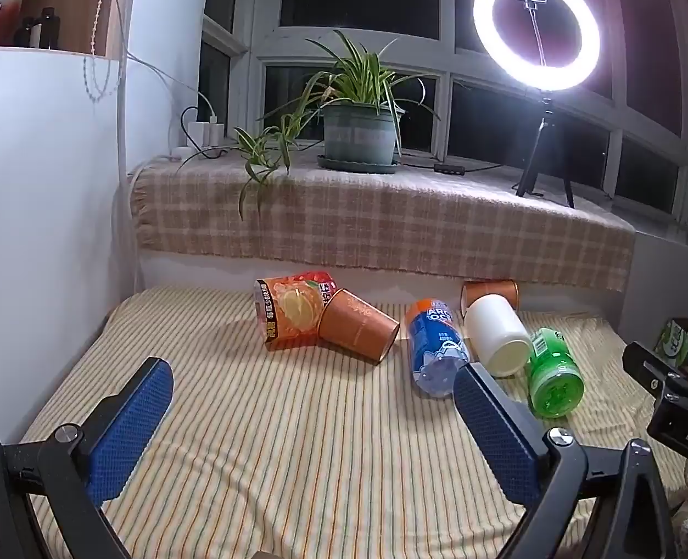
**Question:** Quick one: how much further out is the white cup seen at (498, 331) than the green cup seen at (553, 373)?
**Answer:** About 0.069 m

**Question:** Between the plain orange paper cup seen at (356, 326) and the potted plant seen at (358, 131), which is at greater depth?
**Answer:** The potted plant

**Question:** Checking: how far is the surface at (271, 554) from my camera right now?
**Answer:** About 0.180 m

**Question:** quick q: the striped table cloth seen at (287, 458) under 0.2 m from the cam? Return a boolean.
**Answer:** False

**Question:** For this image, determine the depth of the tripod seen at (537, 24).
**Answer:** About 0.421 m

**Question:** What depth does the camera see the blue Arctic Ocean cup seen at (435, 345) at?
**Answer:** About 0.346 m

